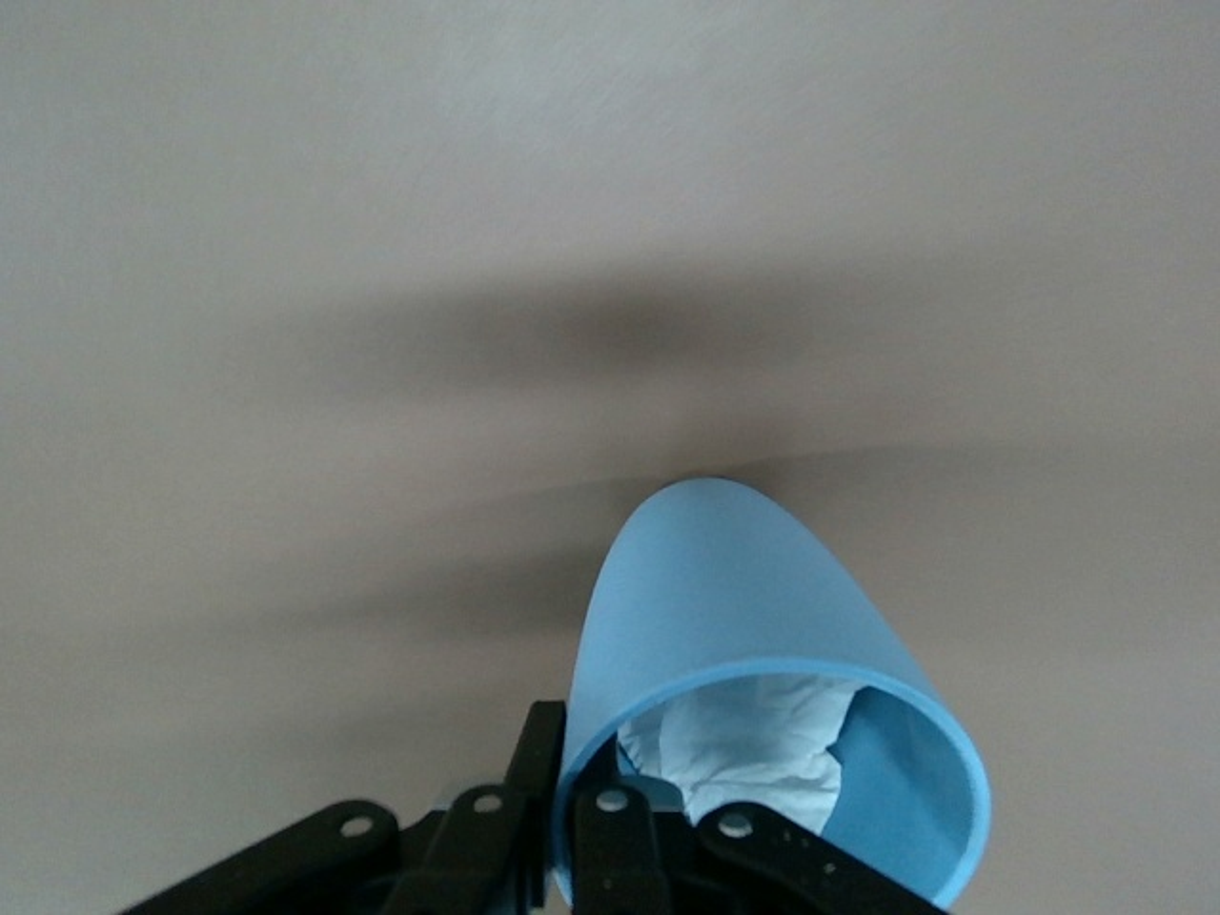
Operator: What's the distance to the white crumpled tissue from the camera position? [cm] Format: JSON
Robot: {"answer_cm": 17.5}
